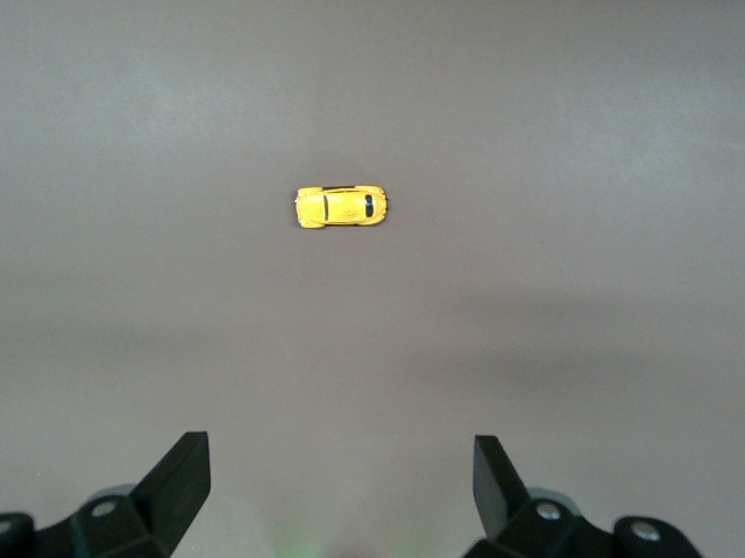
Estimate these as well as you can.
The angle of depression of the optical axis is 79 degrees.
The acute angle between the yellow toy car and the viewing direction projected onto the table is 88 degrees.
